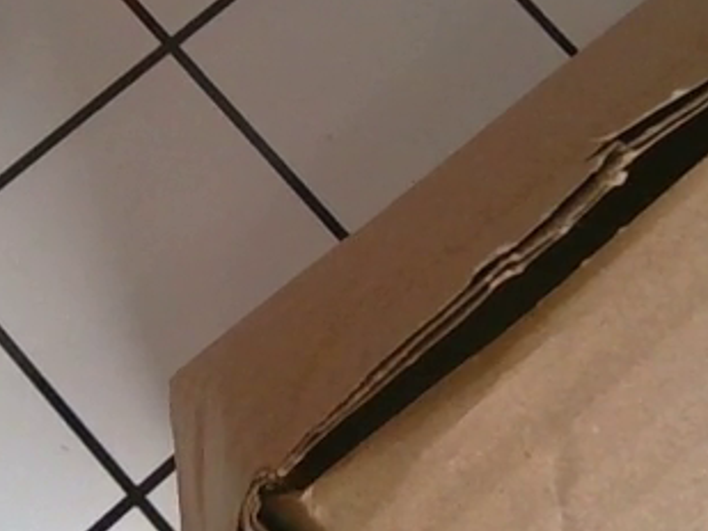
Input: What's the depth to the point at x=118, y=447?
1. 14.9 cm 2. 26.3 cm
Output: 2. 26.3 cm
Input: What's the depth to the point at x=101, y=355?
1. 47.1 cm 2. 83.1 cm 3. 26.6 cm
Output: 3. 26.6 cm
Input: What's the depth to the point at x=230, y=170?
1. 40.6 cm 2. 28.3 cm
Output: 2. 28.3 cm
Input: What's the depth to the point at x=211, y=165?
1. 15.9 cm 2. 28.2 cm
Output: 2. 28.2 cm
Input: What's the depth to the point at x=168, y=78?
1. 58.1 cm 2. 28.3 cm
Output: 2. 28.3 cm
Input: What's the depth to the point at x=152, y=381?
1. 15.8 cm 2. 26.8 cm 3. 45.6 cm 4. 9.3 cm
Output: 2. 26.8 cm
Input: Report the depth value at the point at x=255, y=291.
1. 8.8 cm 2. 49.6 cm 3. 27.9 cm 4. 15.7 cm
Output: 3. 27.9 cm
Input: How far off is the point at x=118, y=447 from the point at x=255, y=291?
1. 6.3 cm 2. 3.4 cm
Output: 1. 6.3 cm
